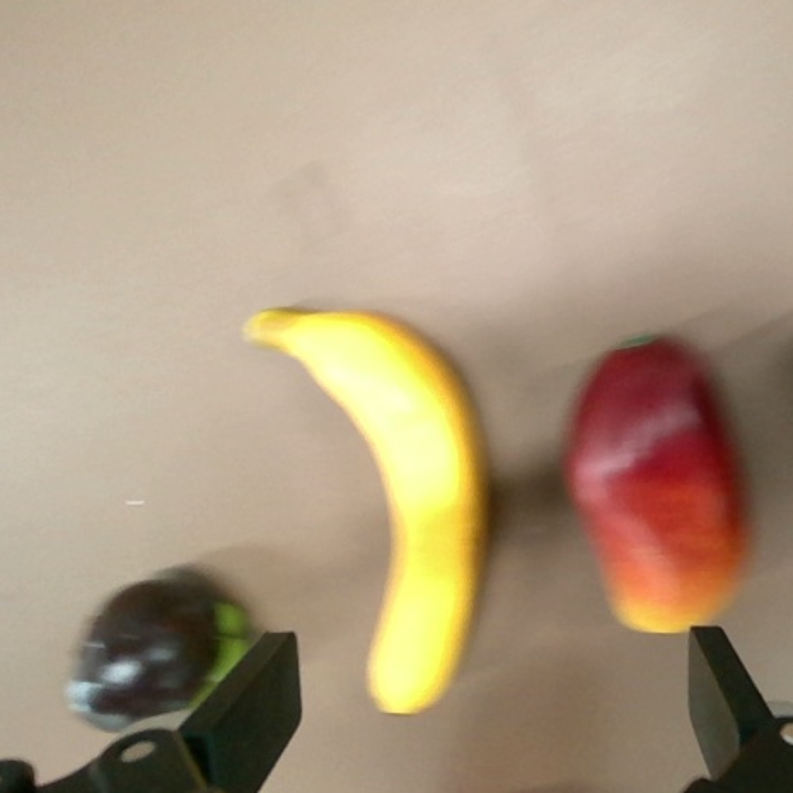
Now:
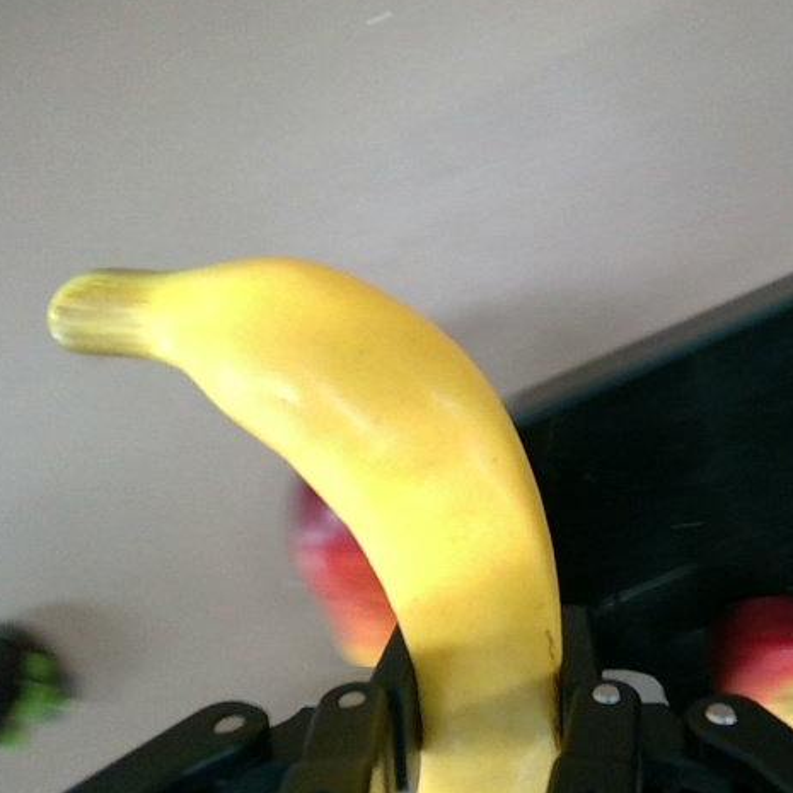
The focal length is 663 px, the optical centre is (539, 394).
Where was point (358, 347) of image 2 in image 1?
moved
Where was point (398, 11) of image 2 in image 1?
out of view
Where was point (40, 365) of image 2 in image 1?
[227, 250]
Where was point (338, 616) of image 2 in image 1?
[617, 568]
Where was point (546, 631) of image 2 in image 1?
moved
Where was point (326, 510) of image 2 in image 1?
[626, 428]
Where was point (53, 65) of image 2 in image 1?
out of view
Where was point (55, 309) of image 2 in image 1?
moved
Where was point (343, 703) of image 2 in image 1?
on the gripper
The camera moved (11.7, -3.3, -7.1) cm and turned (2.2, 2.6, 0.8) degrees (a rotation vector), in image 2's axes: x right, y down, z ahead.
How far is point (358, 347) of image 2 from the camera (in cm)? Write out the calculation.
Same point in image 1: it moved, so can't triangulate
Estimated depth ≈ 11.5 cm
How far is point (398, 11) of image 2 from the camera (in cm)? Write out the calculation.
Same point in image 1: out of view, so can't triangulate
Estimated depth ≈ 30.3 cm
